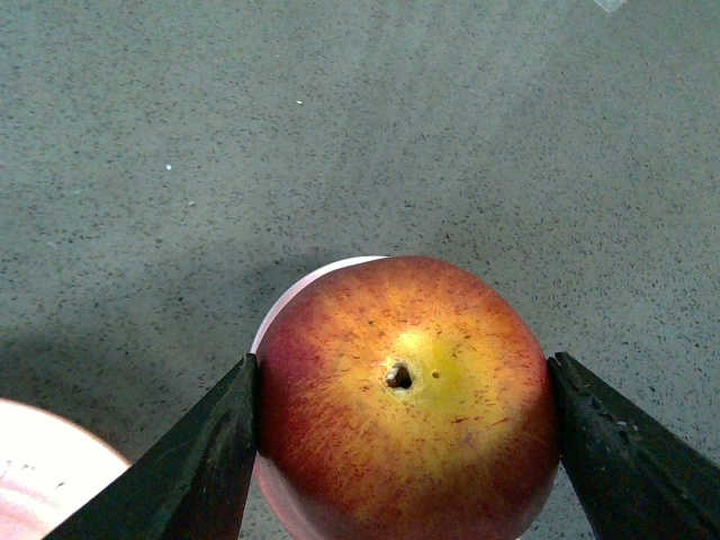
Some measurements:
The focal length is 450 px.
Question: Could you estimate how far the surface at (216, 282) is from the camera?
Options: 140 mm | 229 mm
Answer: 229 mm

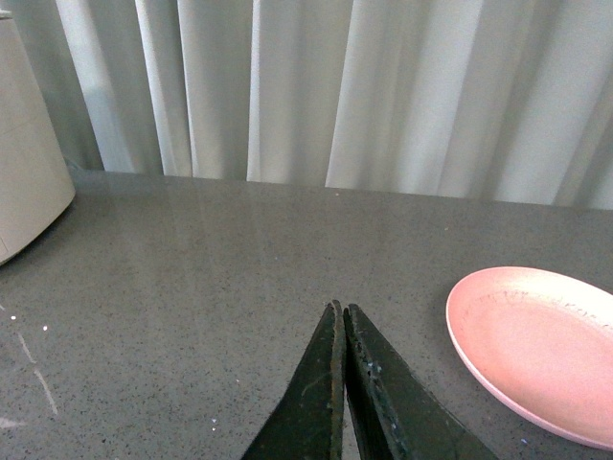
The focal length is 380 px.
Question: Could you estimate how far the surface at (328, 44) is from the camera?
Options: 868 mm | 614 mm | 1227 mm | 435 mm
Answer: 614 mm

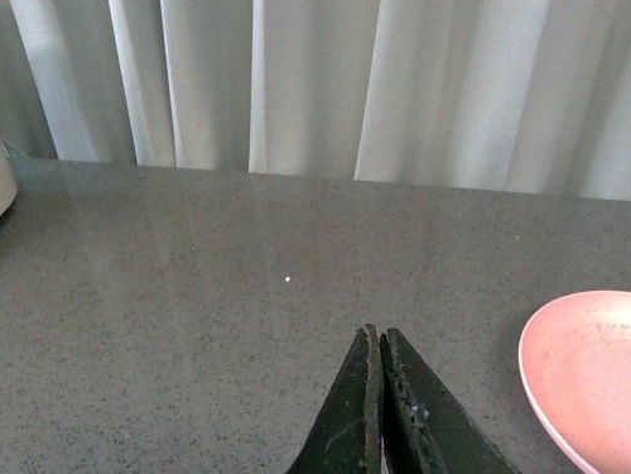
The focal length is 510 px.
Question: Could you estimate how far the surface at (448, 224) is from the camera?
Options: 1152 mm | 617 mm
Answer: 617 mm

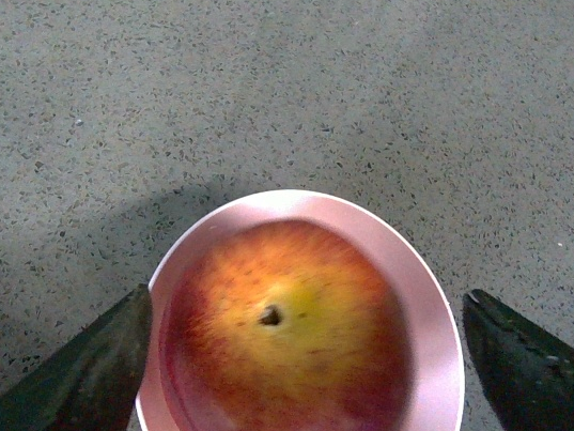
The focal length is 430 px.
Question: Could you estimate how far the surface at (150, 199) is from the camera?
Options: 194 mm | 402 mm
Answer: 194 mm

